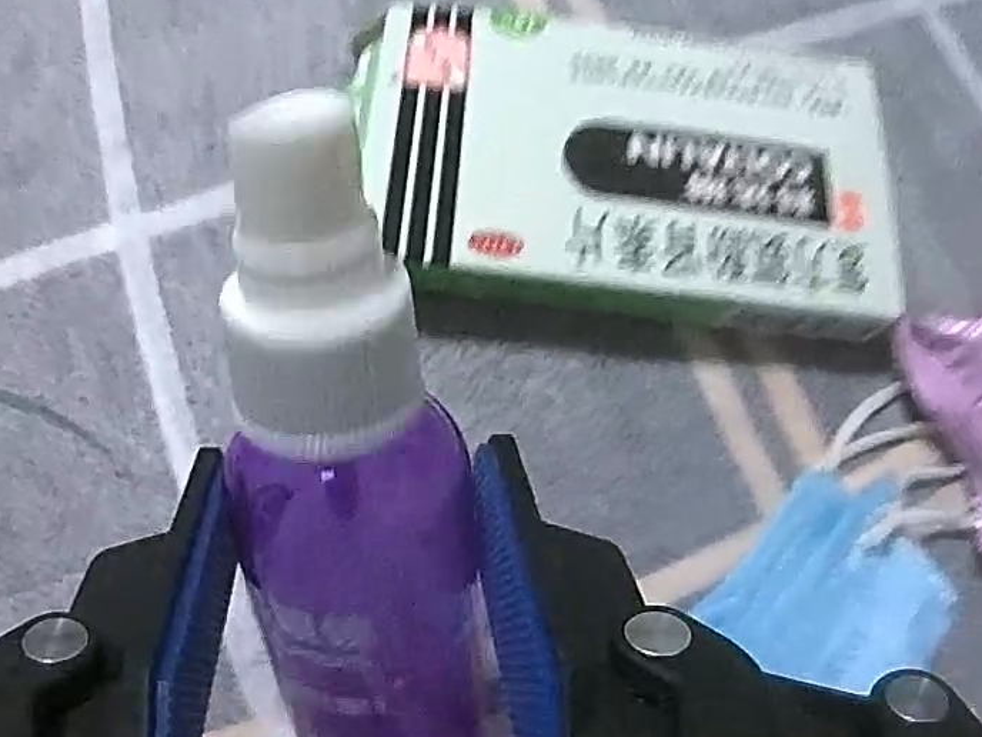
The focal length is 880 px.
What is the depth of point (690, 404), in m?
0.184
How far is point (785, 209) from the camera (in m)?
0.183
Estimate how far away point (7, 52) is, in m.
0.227
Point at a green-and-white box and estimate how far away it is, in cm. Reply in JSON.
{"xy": [554, 159], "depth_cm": 18.9}
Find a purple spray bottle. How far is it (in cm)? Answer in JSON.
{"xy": [347, 474], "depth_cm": 10.3}
